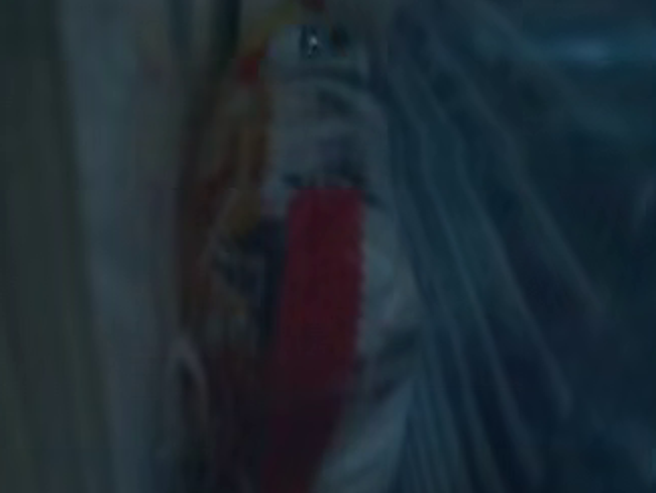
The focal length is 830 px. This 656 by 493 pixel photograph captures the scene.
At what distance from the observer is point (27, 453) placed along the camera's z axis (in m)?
0.131

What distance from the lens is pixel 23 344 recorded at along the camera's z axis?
13.8 centimetres

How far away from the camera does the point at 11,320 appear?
0.139 metres

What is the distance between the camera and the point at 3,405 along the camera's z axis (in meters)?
0.133

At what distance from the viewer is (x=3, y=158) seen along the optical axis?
0.534 feet

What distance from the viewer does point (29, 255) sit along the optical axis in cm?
15.0

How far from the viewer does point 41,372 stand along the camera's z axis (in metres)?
0.137

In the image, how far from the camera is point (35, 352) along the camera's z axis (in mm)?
139
